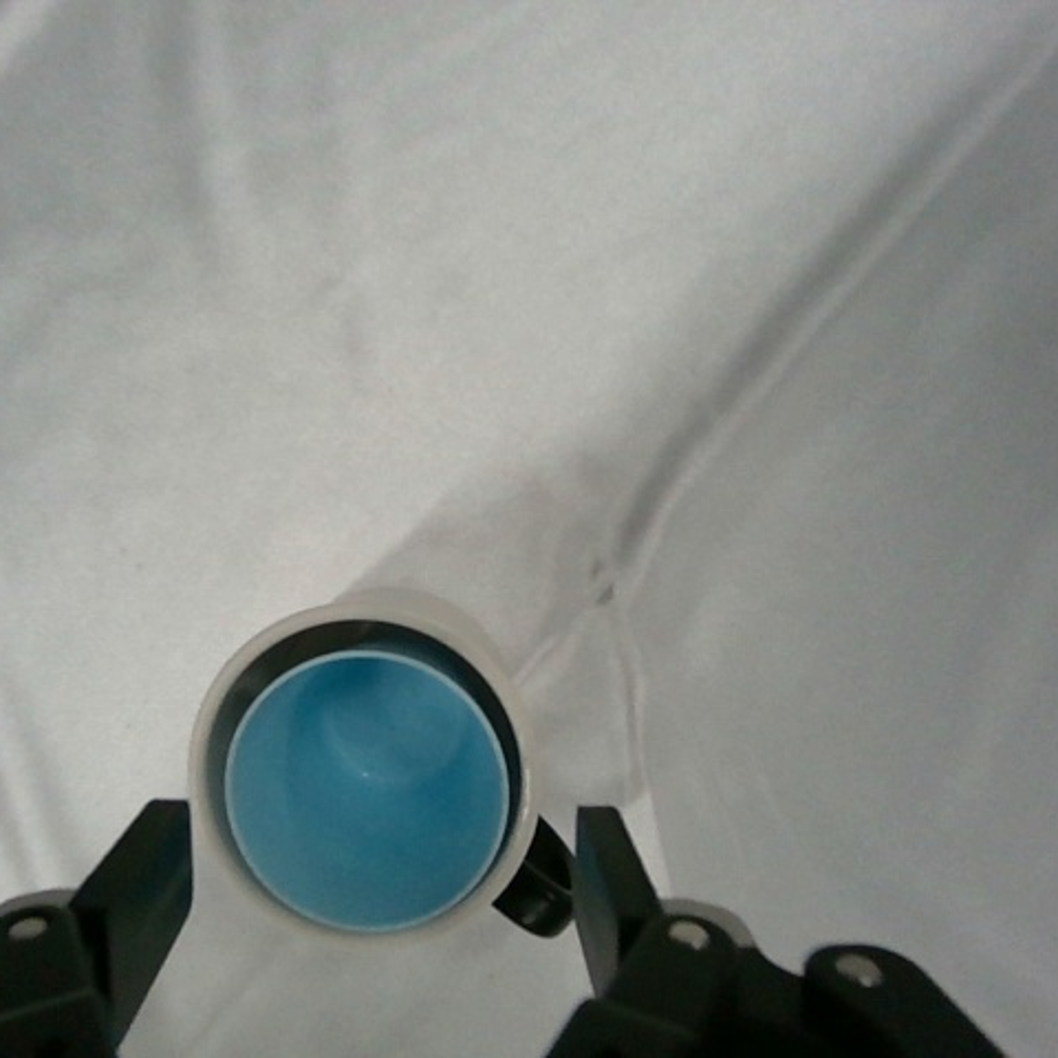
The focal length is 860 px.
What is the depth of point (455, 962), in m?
0.31
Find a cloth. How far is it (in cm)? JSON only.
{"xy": [677, 336], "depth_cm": 29.9}
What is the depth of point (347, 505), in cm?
30.9
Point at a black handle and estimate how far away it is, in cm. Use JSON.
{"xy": [534, 902], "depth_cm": 26.0}
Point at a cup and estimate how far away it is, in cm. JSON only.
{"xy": [364, 792], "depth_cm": 27.2}
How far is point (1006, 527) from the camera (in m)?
0.29
